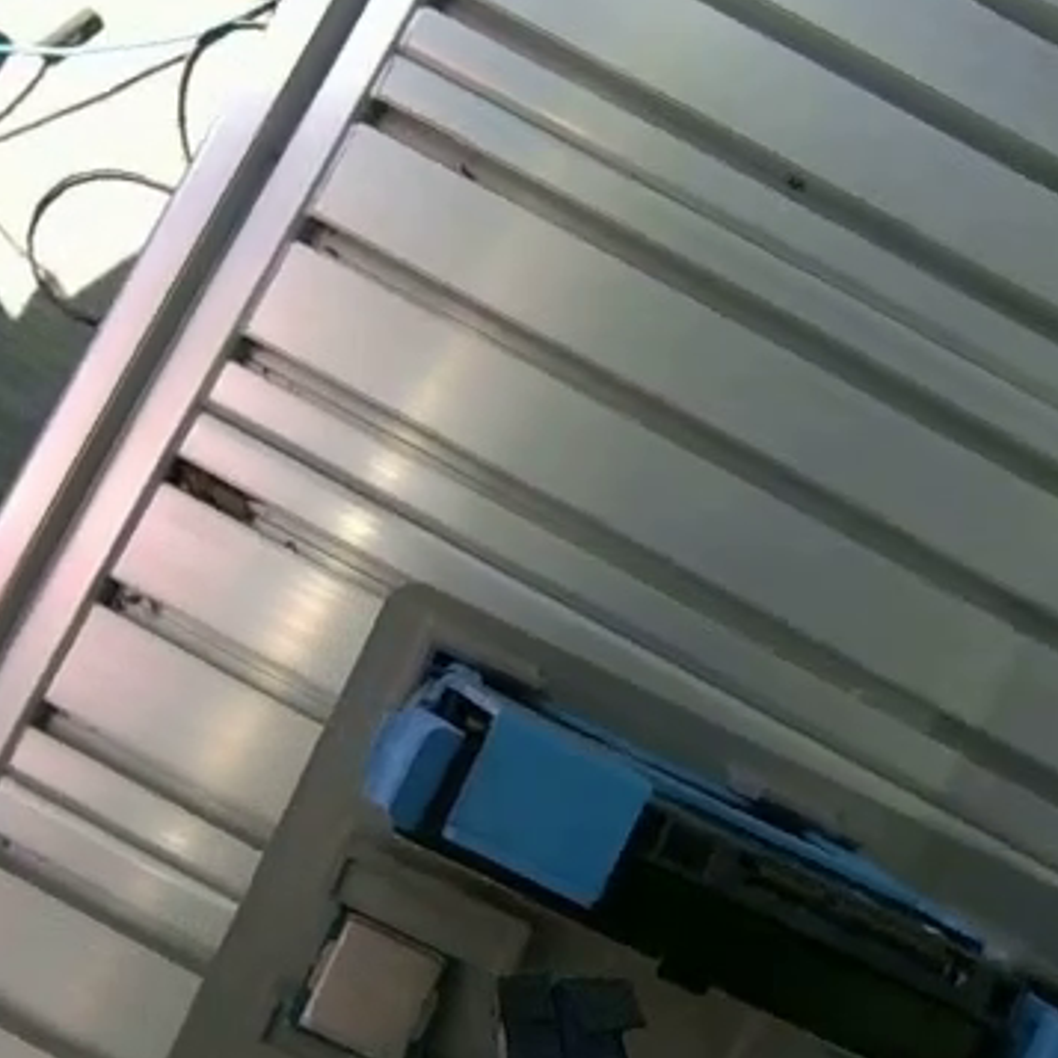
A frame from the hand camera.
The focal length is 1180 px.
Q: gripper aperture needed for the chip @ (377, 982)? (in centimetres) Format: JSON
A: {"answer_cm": 3.3}
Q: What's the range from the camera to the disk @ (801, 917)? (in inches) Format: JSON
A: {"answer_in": 7.2}
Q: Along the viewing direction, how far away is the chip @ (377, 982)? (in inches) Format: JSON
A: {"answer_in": 12.5}
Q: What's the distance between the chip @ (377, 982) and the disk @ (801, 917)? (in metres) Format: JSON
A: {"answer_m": 0.166}
